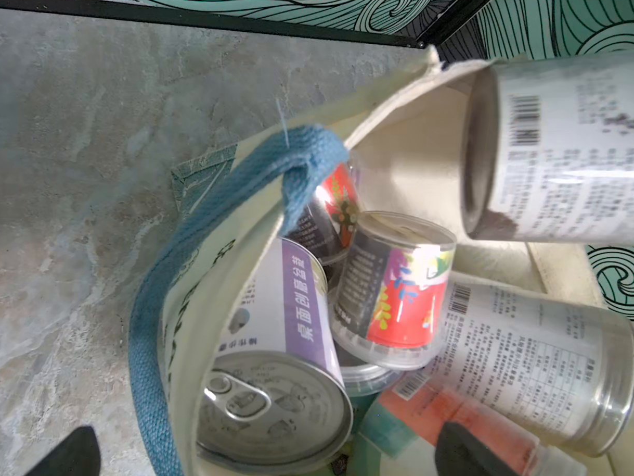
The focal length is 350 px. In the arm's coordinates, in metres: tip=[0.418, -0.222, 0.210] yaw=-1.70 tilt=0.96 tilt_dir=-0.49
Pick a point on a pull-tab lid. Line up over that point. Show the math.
Pull-tab lid: at (277, 405)
Spot straight below the gripper: (144, 410)
Gap right in the image ≈ 0.028 m
Gap up in the image ≈ 0.005 m
Image right, in the arm's axes = (cos(yaw), sin(yaw)) = (cos(-1.70), sin(-1.70)) = (-0.129, -0.992)
Image up, in the arm's axes = (-sin(yaw), cos(yaw)) = (0.992, -0.129)
Move = gap right · image right + gap up · image up = 0.028 · (-0.129, -0.992) + 0.005 · (0.992, -0.129) = (0.001, -0.028) m
Target = tip + move = (0.418, -0.222) + (0.001, -0.028) = (0.419, -0.250) m
Length of the move = √(0.001² + (-0.028)²) = 0.028 m
Lined up before moving (within 0.02 m)? 0.028 ≥ 0.02, so no
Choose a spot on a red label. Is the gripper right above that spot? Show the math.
Red label: at (397, 291)
Spot straight below the gripper: (144, 410)
Gap right in the image ≈ 0.092 m
Gap up in the image ≈ 0.055 m
Image right, in the arm's axes = (cos(yaw), sin(yaw)) = (cos(-1.70), sin(-1.70)) = (-0.129, -0.992)
Image up, in the arm's axes = (-sin(yaw), cos(yaw)) = (0.992, -0.129)
Move = gap right · image right + gap up · image up = 0.092 · (-0.129, -0.992) + 0.055 · (0.992, -0.129) = (0.043, -0.098) m
Target = tip + move = (0.418, -0.222) + (0.043, -0.098) = (0.461, -0.320) m
Length of the move = √(0.043² + (-0.098)²) = 0.107 m
Lined up (within 0.02 m)? 0.107 ≥ 0.02, so no
